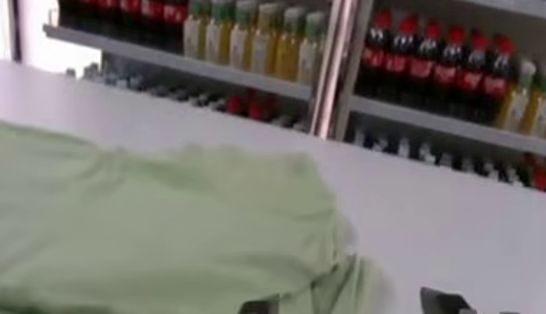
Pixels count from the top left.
**Question:** Please compare the spot at pixel (381, 136) and the spot at pixel (49, 60) and say which is nearer to the camera.
**Answer:** It's the spot at pixel (381, 136).

**Question:** Please compare the spot at pixel (346, 46) and the spot at pixel (522, 303) and say which is nearer to the camera.
**Answer:** It's the spot at pixel (522, 303).

**Question:** Please compare the spot at pixel (353, 264) and the spot at pixel (424, 59) and say which is nearer to the camera.
**Answer:** It's the spot at pixel (353, 264).

